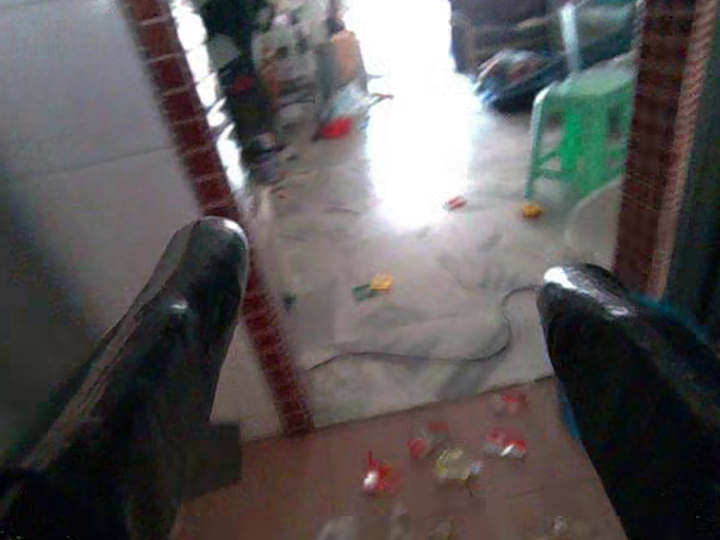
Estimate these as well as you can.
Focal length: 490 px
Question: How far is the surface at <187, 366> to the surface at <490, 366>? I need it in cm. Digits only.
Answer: 119.3

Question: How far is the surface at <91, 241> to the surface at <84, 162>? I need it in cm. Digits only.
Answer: 14.4

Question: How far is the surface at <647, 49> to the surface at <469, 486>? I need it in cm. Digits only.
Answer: 93.0

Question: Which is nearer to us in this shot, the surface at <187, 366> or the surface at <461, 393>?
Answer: surface at <187, 366>

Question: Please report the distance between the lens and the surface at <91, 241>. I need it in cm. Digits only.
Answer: 85.8

